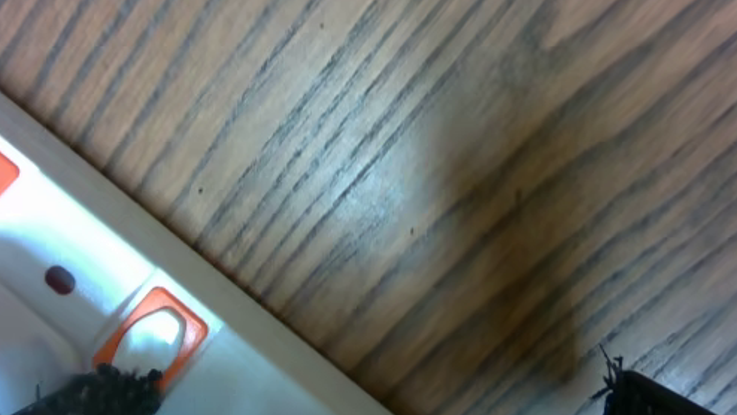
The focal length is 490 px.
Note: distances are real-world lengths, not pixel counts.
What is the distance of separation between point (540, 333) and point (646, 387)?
0.031m

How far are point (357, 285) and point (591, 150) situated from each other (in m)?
0.062

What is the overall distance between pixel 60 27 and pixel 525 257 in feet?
0.421

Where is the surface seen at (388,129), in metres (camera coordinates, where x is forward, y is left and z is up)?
(0.112, -0.005, 0.018)

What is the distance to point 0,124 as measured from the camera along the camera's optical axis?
11.3 centimetres

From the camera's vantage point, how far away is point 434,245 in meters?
0.113

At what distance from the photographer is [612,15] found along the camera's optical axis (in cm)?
10.2

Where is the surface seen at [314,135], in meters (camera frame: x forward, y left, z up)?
(0.115, 0.013, 0.017)

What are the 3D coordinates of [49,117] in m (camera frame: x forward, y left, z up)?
(0.127, 0.083, 0.023)

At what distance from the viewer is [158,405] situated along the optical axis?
101mm

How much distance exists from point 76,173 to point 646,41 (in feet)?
0.434

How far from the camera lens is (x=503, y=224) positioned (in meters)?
0.110

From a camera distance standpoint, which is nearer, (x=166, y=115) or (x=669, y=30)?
(x=669, y=30)

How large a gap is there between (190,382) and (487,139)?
0.083m

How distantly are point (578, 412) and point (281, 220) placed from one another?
0.084 m

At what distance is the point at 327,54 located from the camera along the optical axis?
11.3 cm

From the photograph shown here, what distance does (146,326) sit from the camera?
103 millimetres

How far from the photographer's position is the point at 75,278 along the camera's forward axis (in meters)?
0.103

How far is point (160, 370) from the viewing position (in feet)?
0.333
